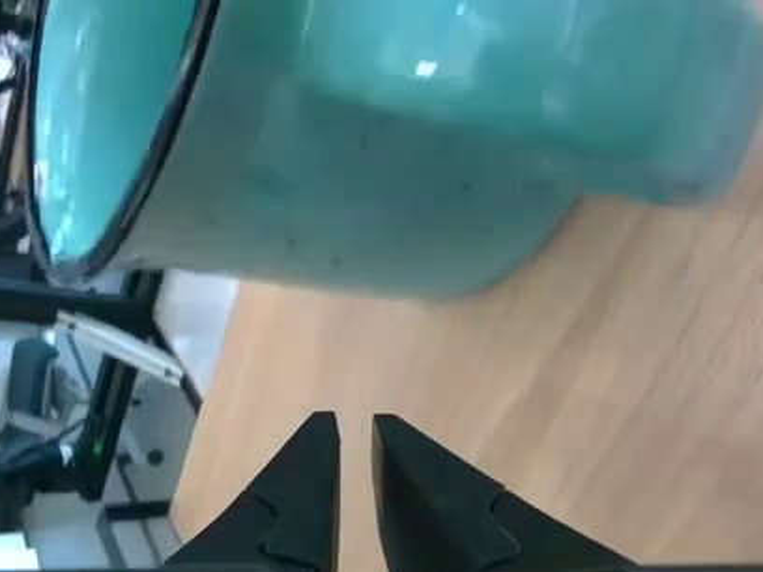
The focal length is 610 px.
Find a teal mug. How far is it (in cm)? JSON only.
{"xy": [328, 143], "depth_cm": 8.9}
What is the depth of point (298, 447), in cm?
8.7
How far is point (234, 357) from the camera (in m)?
0.250
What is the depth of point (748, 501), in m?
0.104
